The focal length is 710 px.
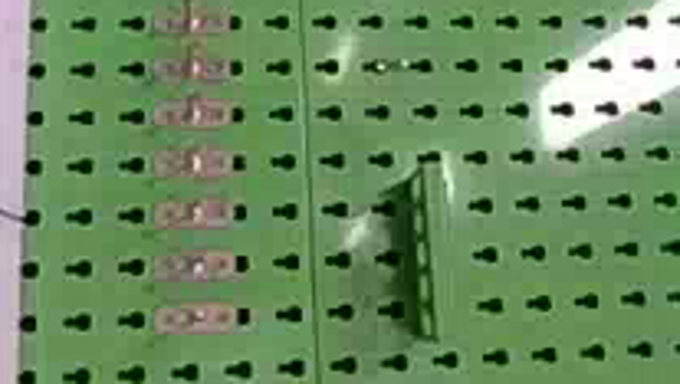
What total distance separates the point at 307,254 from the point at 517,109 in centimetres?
27.5

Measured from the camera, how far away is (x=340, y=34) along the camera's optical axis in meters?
0.746

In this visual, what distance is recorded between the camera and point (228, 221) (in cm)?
69.3

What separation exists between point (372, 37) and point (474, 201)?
20.1 cm

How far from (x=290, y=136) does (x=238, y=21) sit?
0.137 meters

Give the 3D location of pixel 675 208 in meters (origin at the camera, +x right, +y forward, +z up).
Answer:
(0.346, 0.771, -0.016)

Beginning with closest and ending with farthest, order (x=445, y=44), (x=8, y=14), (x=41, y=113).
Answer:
1. (x=8, y=14)
2. (x=41, y=113)
3. (x=445, y=44)

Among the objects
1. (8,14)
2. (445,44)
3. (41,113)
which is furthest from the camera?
(445,44)

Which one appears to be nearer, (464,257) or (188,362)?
(188,362)

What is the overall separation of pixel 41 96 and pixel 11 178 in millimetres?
102

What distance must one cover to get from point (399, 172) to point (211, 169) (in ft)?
0.621

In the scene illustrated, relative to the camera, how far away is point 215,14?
72.7cm

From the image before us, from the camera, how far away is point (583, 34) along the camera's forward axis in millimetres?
792

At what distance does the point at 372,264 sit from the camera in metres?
0.709

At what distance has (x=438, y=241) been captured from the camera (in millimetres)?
648

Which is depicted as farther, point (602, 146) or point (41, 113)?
point (602, 146)

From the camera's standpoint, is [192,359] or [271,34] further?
[271,34]

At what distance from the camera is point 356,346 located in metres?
0.693

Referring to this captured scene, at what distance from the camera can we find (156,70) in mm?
707

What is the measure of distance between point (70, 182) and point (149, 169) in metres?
0.078

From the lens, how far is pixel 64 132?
26.81 inches

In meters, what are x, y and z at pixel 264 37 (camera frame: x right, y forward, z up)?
(-0.080, 0.732, 0.162)

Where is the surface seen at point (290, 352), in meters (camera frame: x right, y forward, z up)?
(-0.049, 0.682, -0.153)
